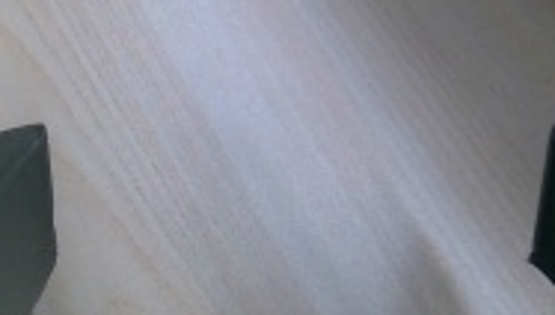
Input: Work out how far the spot at pixel <449, 123> is from the camera's viewpoint. Round it.
Output: 15 centimetres.
Input: Give me the range from the camera to the spot at pixel <319, 63>. Round it.
Output: Roughly 15 centimetres.
Input: At what distance from the camera does the spot at pixel <529, 108> appear? Round it.
Output: 15 centimetres, roughly.
Input: how far is the spot at pixel <319, 63> from the spot at pixel <235, 144> in real life
Round it.
Output: It's about 3 centimetres.
